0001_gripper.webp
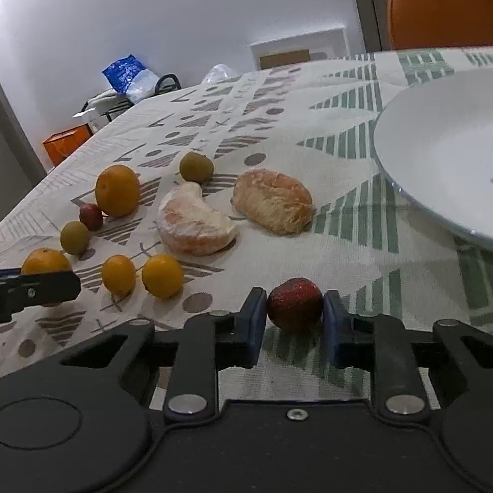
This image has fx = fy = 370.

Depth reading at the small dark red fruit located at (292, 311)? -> 5.6 inches from the camera.
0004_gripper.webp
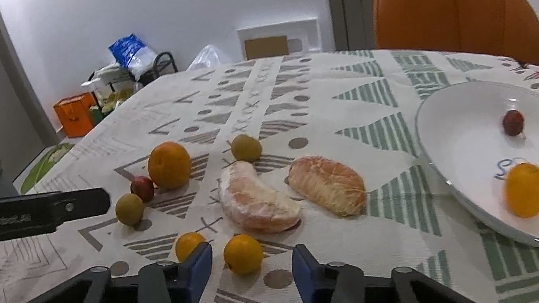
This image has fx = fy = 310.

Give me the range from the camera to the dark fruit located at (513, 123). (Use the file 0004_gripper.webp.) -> It's roughly 8.3 inches from the lens.
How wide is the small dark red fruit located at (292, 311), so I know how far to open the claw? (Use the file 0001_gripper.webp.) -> Maybe 0.9 inches.
